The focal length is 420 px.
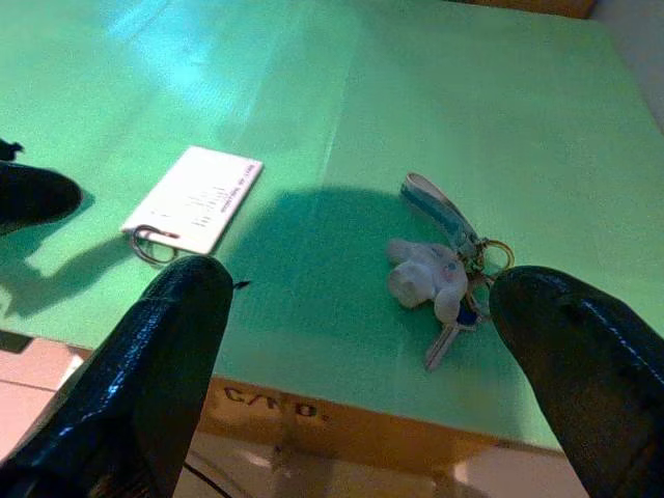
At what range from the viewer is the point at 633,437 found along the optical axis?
0.06 meters

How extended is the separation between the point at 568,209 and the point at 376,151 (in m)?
0.14

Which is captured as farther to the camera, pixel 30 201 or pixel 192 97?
pixel 192 97

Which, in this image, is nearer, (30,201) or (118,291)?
(30,201)

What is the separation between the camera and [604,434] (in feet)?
0.22

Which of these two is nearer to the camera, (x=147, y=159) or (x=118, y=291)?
(x=118, y=291)

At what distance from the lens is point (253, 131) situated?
0.31m

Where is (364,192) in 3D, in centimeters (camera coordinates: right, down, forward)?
(2.1, -3.6, 28.2)

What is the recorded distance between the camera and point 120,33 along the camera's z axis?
37.6 cm

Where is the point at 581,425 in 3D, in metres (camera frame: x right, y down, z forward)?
(0.043, 0.031, 0.074)

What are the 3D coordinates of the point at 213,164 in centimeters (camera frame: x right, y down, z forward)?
(-8.0, -5.5, 27.9)

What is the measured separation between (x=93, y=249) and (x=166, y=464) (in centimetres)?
20.2

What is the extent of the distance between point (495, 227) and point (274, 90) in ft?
0.66

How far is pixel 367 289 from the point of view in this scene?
0.774 ft

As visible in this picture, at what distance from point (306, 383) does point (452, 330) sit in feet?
0.25

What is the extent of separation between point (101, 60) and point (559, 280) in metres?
0.39

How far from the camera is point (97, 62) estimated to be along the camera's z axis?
0.35 metres

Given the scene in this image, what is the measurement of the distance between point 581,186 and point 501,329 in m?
0.26

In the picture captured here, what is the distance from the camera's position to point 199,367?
8.1 centimetres

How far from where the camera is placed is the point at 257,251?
0.24 metres

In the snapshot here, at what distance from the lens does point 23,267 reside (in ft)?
0.74

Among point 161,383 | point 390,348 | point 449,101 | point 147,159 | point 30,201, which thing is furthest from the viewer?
point 449,101

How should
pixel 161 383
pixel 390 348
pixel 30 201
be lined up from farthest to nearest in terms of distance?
pixel 390 348
pixel 30 201
pixel 161 383
